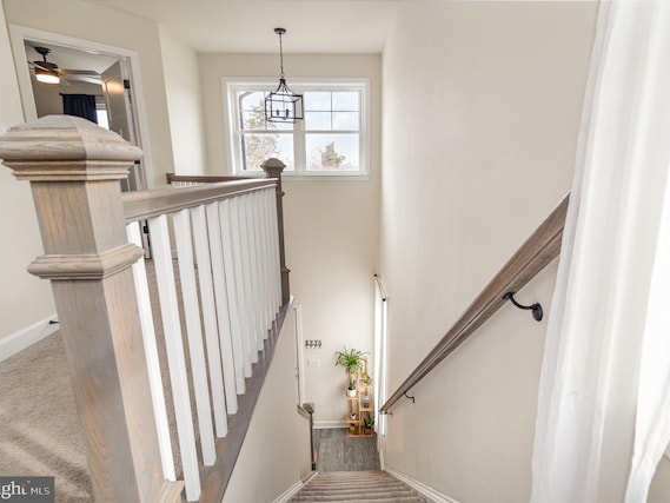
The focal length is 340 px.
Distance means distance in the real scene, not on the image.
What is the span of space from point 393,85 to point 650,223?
11.4 feet

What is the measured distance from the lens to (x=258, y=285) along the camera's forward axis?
80.3 inches

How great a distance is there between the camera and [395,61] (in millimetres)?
3417

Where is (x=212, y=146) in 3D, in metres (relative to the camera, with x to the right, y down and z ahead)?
(-1.71, -1.47, 4.89)

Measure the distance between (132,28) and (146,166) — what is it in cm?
133

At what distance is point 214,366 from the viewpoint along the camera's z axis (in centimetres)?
128

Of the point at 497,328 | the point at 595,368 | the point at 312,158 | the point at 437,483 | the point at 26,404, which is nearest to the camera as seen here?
the point at 595,368

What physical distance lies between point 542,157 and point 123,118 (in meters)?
4.03

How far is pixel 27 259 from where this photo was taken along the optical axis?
2.27 m

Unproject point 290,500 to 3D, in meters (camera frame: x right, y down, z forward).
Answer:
(-0.33, 1.85, 2.57)

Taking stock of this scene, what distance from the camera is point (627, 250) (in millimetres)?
559

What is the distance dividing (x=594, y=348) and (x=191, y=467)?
43.9 inches

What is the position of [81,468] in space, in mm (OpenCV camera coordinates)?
(-806, 692, 1132)

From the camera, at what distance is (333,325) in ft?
17.9

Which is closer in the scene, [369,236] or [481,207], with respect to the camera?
[481,207]

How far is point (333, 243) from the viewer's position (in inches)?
203

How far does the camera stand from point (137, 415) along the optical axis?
708 millimetres

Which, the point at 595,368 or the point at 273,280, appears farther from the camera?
the point at 273,280

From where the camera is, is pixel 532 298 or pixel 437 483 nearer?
pixel 532 298

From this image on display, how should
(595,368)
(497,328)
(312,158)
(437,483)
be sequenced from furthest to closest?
(312,158) → (437,483) → (497,328) → (595,368)

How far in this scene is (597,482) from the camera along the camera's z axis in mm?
636

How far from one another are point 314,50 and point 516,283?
176 inches

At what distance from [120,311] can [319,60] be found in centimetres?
476
